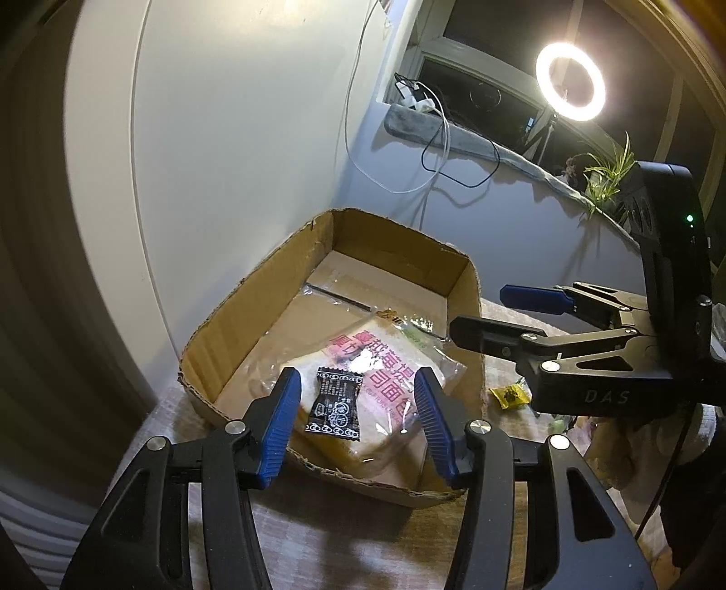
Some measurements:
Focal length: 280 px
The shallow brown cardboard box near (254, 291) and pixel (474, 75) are 146.4 centimeters apart.
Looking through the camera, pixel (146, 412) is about 14.3 centimeters away.
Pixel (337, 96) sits 33.1 centimeters from the camera.
